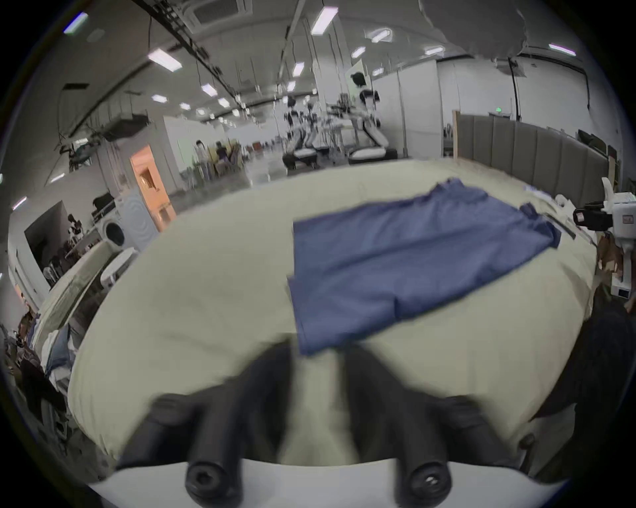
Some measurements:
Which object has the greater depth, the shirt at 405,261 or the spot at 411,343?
the shirt at 405,261
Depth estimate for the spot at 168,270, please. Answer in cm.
~40.5 cm
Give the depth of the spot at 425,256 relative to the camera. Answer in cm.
~26.1 cm
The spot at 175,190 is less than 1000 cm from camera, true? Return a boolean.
true
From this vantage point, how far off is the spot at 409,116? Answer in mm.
~2511 mm
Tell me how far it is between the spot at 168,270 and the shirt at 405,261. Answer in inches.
~21.8 in
